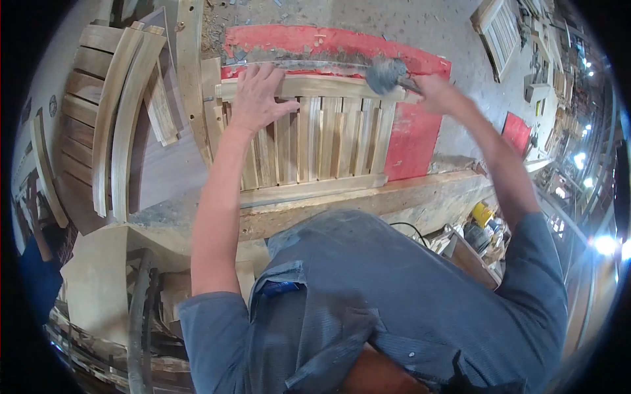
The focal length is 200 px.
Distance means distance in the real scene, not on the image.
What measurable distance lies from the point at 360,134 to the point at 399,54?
243 millimetres

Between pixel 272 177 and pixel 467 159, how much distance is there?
31.98 inches

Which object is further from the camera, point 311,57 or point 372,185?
point 372,185

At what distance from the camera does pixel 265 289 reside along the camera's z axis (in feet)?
0.813

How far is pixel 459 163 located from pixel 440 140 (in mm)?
218

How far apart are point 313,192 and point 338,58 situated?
0.341 metres

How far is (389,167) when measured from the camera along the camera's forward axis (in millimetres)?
597

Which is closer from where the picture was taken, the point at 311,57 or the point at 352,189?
the point at 311,57

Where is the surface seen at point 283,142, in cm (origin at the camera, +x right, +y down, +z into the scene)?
(-8.5, -11.1, 44.0)

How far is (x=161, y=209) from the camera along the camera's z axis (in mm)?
1110

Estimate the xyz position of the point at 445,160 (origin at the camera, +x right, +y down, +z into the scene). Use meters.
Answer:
(0.486, -0.122, 0.674)

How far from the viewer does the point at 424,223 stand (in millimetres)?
2304

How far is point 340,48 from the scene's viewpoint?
1.186 feet

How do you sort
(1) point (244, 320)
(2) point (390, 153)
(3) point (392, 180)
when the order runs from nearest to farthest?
1. (1) point (244, 320)
2. (2) point (390, 153)
3. (3) point (392, 180)

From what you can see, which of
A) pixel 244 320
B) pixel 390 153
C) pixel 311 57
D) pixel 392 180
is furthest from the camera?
pixel 392 180

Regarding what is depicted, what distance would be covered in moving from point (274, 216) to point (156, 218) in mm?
1323

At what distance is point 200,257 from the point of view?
25.0 centimetres

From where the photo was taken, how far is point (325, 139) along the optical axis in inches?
18.50

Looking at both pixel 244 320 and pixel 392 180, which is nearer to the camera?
pixel 244 320

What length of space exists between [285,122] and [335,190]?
0.770 feet

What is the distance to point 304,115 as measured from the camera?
1.372 feet

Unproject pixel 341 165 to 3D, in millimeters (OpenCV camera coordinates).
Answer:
(51, -69, 520)

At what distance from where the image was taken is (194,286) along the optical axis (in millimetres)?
240
